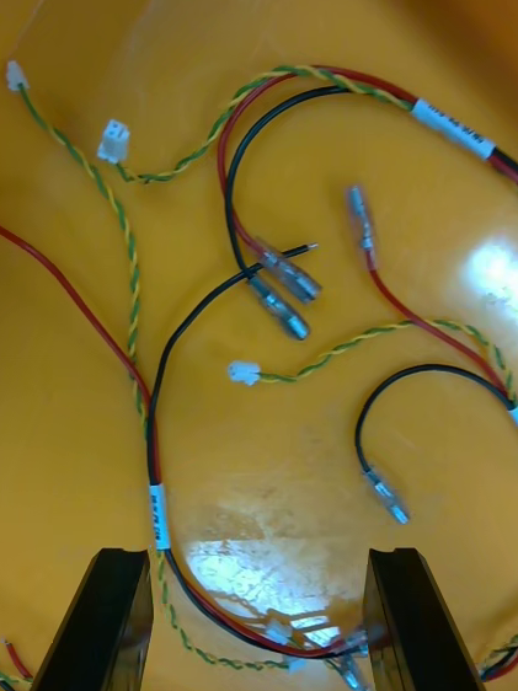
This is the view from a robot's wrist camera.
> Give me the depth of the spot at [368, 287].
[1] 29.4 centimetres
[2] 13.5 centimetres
[2] 13.5 centimetres
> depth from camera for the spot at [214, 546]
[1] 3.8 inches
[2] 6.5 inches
[2] 6.5 inches
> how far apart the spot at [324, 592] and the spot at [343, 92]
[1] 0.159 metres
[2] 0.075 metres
[1] 0.159 metres
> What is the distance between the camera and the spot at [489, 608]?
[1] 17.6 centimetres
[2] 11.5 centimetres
[1] 17.6 centimetres
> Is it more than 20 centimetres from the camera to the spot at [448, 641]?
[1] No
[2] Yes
[1] No
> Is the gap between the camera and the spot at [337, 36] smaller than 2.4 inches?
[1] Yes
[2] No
[2] No
